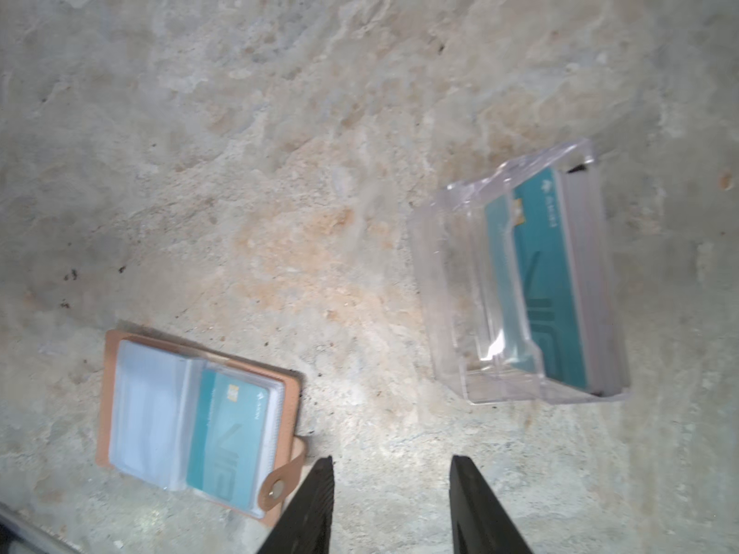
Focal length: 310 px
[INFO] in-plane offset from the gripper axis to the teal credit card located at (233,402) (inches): 4.4 left / 3.0 down
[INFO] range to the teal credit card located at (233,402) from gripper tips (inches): 6.9
